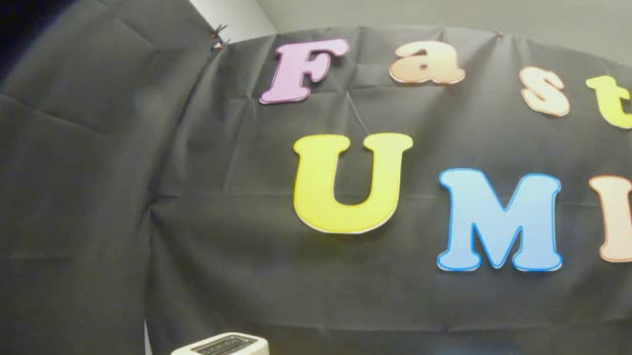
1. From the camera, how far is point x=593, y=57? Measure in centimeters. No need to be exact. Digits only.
81
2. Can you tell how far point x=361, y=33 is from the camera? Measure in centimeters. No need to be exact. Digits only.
111
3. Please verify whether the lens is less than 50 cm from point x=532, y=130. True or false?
False
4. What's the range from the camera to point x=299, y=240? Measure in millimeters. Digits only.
834
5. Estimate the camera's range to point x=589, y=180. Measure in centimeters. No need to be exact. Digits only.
66
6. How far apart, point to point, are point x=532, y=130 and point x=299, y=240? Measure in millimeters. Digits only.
811
